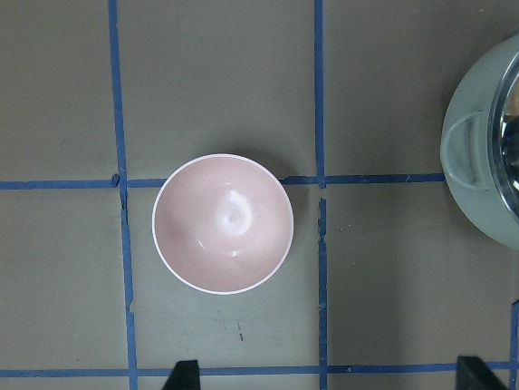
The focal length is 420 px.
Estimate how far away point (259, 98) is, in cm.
49.6
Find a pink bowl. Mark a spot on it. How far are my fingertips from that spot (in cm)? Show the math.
Where the fingertips would meet: at (324, 370), depth ≈ 16.0 cm
Pink bowl: at (224, 218), depth ≈ 50.2 cm
Ahead = object depth − fingertip depth = 50.2 − 16.0 = 34.2 cm
Right of the fingertips ≈ -9.4 cm
Down from the fingertips ≈ -5.9 cm
Total distance = √(ahead² + right² + down²) = √(34.2² + (-9.4)² + (-5.9)²) = 36.0 cm
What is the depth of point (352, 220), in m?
0.511
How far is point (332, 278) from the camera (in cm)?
51.8
